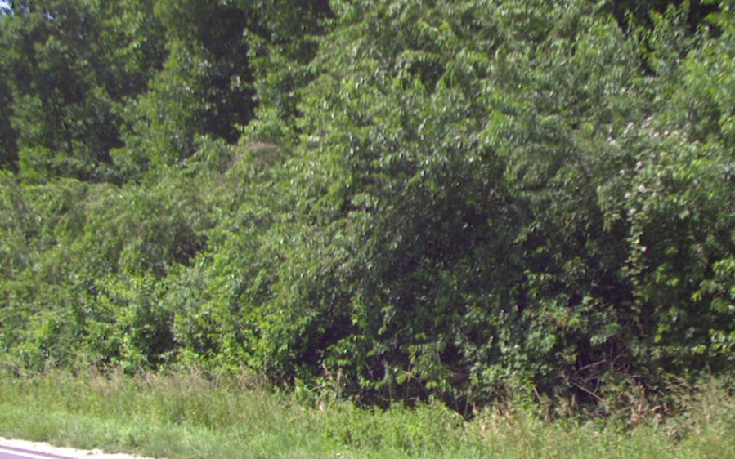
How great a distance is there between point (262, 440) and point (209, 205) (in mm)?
10292

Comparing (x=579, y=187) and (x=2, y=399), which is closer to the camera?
(x=579, y=187)

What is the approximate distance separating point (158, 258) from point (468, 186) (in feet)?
38.0

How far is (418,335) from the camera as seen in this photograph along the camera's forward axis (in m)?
12.7

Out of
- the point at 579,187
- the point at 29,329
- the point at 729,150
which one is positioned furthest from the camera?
the point at 29,329

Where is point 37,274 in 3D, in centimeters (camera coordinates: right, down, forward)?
(-924, 123, 2246)

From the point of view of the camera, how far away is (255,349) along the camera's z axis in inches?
581

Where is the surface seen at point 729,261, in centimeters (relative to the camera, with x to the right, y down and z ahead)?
(451, 41, 1038)

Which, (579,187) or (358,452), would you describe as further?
(579,187)

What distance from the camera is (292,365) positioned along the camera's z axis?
46.2 feet

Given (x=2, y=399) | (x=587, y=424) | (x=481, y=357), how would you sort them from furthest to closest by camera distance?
1. (x=2, y=399)
2. (x=481, y=357)
3. (x=587, y=424)

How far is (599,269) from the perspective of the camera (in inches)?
496

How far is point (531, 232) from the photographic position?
1166cm

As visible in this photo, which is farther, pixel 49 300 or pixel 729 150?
pixel 49 300

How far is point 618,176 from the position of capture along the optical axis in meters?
12.5

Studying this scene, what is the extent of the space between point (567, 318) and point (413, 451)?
3.43m

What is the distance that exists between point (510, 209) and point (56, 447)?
7.33 meters

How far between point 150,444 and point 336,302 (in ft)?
17.0

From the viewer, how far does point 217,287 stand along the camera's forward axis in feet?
51.1

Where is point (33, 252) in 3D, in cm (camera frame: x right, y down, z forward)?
(-1078, 72, 2593)

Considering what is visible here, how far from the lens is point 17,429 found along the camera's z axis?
1213 cm

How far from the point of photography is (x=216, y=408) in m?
11.5

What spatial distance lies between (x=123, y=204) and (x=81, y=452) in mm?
10293
